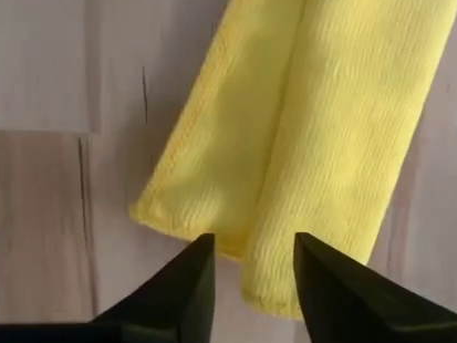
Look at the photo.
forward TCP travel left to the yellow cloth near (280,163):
0.028 m
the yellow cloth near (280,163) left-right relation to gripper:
right
